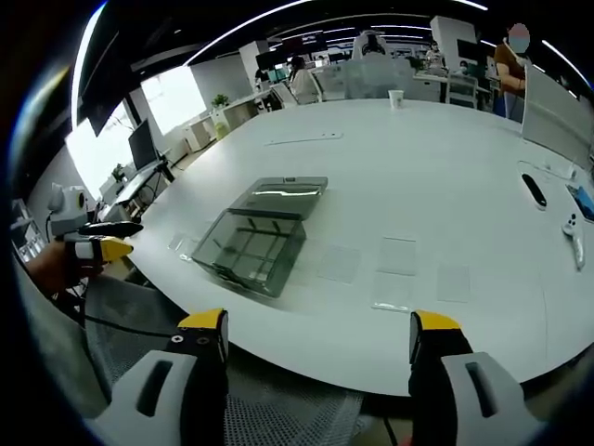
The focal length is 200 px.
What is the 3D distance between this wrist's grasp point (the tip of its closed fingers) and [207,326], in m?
0.081

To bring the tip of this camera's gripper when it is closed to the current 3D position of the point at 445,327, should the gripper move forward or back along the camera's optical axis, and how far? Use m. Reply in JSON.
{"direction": "back", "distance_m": 0.055}

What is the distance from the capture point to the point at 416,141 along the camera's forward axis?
1.491 ft

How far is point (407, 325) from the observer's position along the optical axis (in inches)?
7.15

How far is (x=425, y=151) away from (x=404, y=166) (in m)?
0.104

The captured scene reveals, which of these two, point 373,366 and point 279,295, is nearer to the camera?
point 373,366

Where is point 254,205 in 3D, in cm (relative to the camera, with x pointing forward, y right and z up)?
(35.9, -11.0, 3.9)

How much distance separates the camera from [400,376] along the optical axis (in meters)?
0.144

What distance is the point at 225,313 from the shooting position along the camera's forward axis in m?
0.099

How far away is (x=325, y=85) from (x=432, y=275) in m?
2.023

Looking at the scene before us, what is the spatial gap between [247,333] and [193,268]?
184 millimetres

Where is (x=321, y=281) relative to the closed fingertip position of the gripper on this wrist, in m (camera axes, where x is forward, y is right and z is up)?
(0.123, 0.000, -0.017)

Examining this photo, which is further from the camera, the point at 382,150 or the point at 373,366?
the point at 382,150

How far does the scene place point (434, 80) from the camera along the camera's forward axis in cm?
161.5

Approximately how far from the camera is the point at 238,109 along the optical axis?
3.539 meters

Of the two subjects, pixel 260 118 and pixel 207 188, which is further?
pixel 260 118

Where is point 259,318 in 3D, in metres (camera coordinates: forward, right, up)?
(0.231, -0.070, -0.121)

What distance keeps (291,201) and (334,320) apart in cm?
21.7

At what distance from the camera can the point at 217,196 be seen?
1.586 ft

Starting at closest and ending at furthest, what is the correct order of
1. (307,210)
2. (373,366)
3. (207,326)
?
(207,326) → (373,366) → (307,210)

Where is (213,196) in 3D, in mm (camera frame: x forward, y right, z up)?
(489, -274, 83)

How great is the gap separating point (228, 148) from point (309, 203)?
0.683 metres

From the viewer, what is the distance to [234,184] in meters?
0.503

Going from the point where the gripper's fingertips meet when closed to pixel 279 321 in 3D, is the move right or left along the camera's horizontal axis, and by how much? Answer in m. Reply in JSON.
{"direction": "left", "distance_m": 0.053}

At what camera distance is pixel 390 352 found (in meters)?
0.167

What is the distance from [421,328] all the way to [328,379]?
0.480ft

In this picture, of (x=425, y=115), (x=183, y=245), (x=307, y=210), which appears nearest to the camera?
(x=307, y=210)
